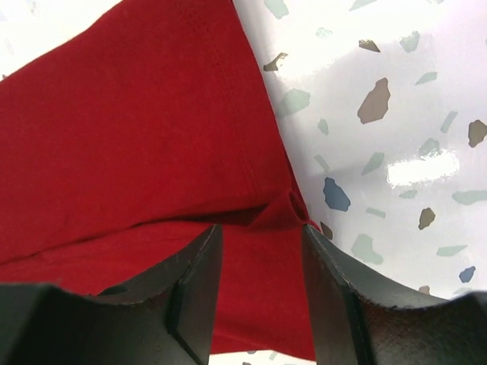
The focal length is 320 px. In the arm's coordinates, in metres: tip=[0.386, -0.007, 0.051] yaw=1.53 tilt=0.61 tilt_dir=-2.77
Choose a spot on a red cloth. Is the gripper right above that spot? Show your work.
Red cloth: at (140, 139)
Where the gripper would land: (269, 220)
Error right in the picture ~ -0.087 m
Error up in the picture ~ 0.036 m
Picture right, in the arm's axes = (cos(yaw), sin(yaw)) = (cos(1.53), sin(1.53)) = (0.041, 0.999)
Picture up, in the arm's axes = (-sin(yaw), cos(yaw)) = (-0.999, 0.041)
Move = error right * picture right + error up * picture up = -0.087 * (0.041, 0.999) + 0.036 * (-0.999, 0.041) = (-0.040, -0.085) m
Target = tip + move = (0.386, -0.007) + (-0.040, -0.085) = (0.346, -0.092) m
Distance to move = sqrt((-0.040)**2 + (-0.085)**2) = 0.094 m
Lined up (within 0.02 m)? 0.094 >= 0.02, so no
